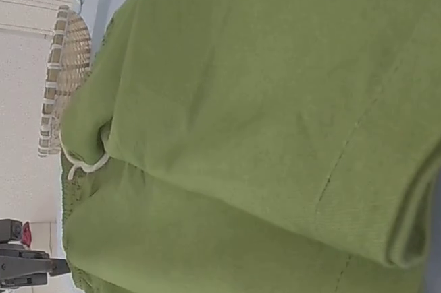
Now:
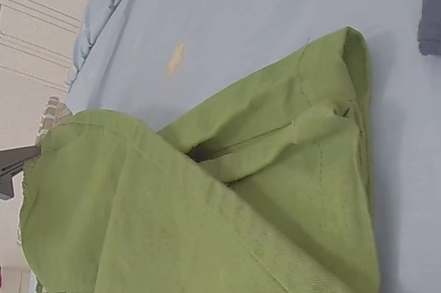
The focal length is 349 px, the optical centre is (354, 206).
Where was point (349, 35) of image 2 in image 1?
out of view
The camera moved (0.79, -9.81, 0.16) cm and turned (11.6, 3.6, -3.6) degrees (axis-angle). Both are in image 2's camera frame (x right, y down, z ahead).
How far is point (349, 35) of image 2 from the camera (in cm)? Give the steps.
Match in image 1: out of view, so can't triangulate
Estimated depth ≈ 12.2 cm
